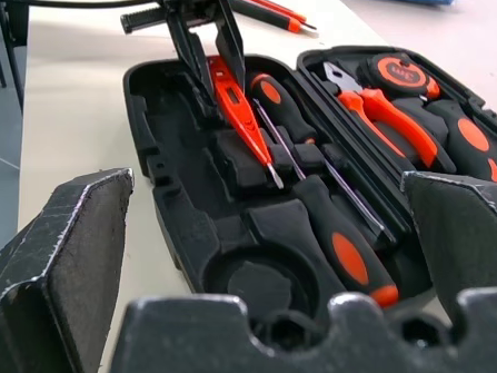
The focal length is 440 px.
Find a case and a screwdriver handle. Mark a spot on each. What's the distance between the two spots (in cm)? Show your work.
Case: at (240, 238), depth ≈ 24.2 cm
Screwdriver handle: at (347, 249), depth ≈ 23.8 cm
Gap across the image ≈ 5.8 cm
Depth gap = 24.2 - 23.8 = 0.4 cm
Total distance = √(gap across the image² + depth gap²) = √(5.8² + 0.4²) = 5.8 cm
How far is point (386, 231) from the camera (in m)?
0.262
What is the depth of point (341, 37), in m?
0.514
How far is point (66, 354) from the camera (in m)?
0.064
